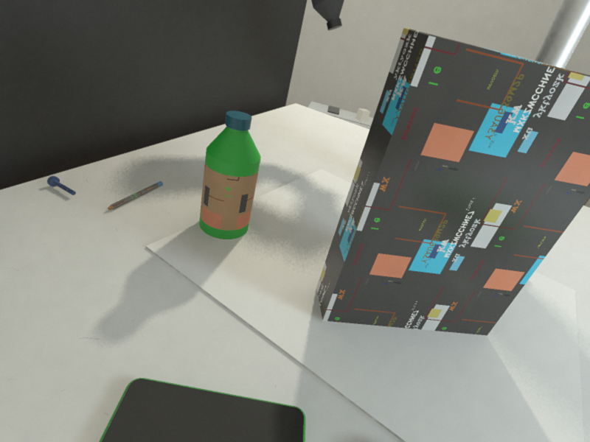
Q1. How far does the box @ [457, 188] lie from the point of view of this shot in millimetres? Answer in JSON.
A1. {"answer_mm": 314}

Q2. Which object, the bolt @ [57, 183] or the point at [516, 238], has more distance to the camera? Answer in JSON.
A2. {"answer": "bolt @ [57, 183]"}

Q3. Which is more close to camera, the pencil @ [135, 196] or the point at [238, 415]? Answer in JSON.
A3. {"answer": "point at [238, 415]"}

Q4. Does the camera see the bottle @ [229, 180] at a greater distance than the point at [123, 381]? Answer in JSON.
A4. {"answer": true}

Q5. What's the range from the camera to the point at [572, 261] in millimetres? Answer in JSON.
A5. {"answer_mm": 650}

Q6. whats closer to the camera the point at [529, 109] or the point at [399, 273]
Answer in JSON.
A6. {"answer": "point at [529, 109]"}

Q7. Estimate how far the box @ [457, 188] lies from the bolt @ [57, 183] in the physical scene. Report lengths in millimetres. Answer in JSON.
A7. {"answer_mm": 496}

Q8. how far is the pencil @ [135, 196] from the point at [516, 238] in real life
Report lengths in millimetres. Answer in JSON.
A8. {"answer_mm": 472}

